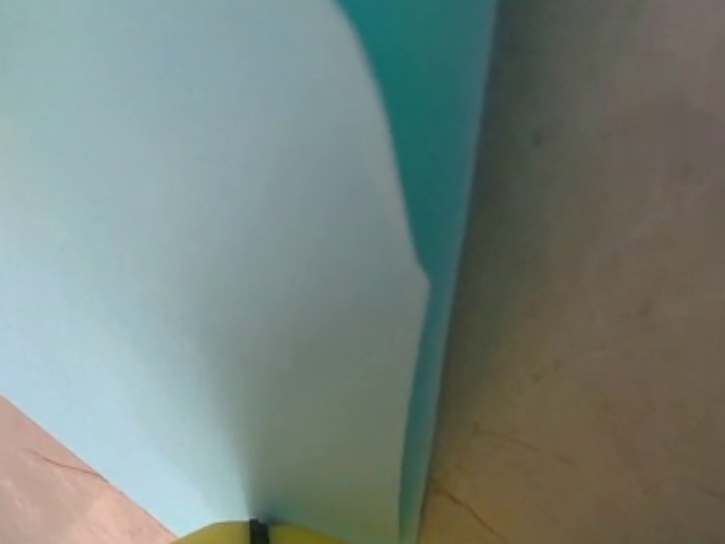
Q1. Roughly how far is the spot at (89, 342) from the spot at (672, 521) in the actual scene? Measure in cm.
A1. 7.1

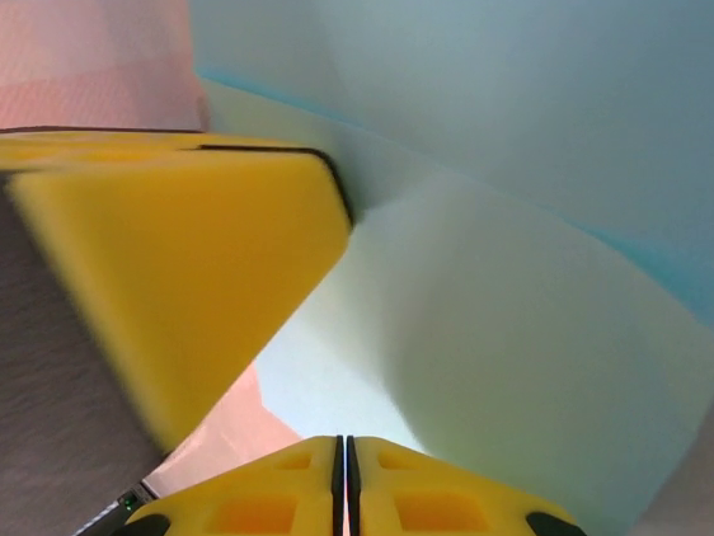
Q2. Roughly how far is the spot at (512, 323) from the spot at (22, 506) in the actual scene? Measure in cm.
A2. 6.9

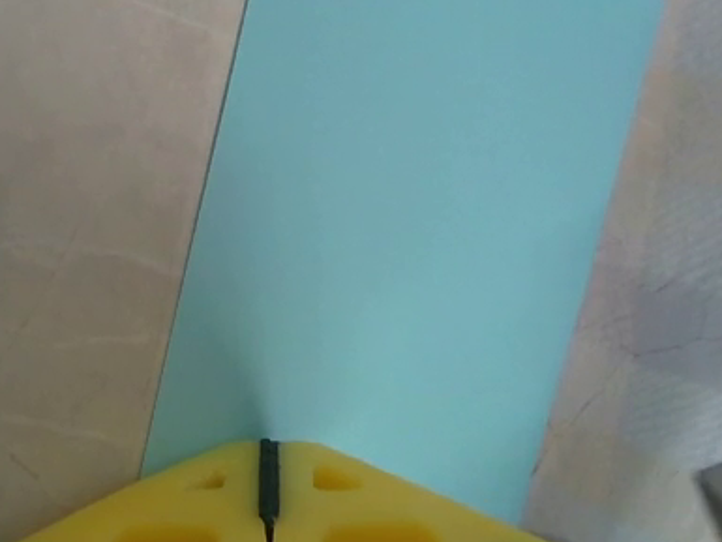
Q3. Roughly how far is the spot at (683, 409) from the spot at (454, 276) in the actual scene? Measure in cm.
A3. 16.4

